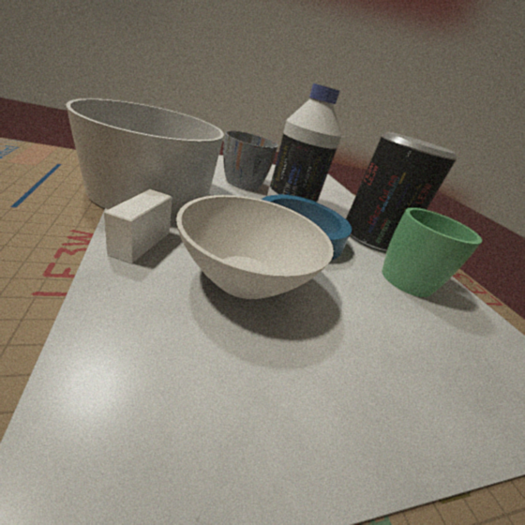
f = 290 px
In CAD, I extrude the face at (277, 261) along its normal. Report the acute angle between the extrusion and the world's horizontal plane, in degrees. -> 41°.
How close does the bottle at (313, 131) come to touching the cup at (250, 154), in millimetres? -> 7 millimetres.
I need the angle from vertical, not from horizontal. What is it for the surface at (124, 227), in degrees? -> 0°.
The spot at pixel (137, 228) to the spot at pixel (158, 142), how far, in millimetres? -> 73 millimetres.
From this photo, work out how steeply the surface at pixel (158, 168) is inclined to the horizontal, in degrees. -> 85°.
